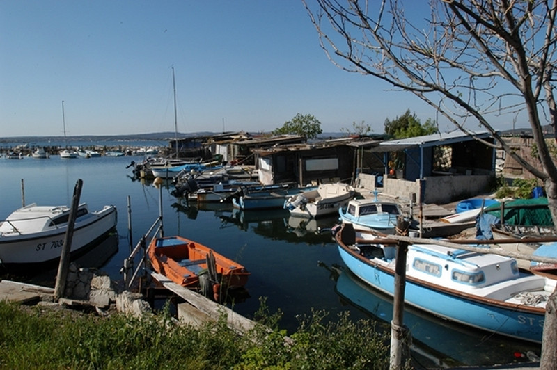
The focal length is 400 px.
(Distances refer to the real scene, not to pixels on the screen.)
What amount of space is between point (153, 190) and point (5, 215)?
13.8m

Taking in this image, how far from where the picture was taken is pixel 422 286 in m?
10.8

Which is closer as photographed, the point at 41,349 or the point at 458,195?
the point at 41,349

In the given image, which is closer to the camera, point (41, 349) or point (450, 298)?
point (41, 349)

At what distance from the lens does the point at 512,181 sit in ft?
77.1

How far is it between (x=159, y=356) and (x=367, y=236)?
11869 mm

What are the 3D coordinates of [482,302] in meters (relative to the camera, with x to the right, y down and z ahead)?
(4.80, 2.78, 9.52)

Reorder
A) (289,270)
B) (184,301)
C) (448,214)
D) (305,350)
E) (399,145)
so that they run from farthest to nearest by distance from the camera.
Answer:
1. (399,145)
2. (448,214)
3. (289,270)
4. (184,301)
5. (305,350)

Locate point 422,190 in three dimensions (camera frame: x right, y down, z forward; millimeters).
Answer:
(7396, 304, 20766)

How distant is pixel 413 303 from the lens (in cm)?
1130

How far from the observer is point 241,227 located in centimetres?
2414

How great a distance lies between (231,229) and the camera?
77.6 feet

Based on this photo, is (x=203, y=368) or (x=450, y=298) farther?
(x=450, y=298)

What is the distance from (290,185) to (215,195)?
19.2ft

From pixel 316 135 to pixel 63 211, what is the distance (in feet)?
142

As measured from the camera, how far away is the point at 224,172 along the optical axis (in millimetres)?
39188

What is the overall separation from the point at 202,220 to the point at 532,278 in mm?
19798

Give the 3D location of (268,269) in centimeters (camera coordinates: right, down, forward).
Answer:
(-40, 333, 1589)

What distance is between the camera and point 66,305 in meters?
10.4

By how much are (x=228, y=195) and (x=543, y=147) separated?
1114 inches

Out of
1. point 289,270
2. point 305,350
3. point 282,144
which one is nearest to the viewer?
point 305,350

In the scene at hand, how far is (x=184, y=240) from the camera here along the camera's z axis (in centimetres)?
1622

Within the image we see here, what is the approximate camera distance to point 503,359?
912 centimetres
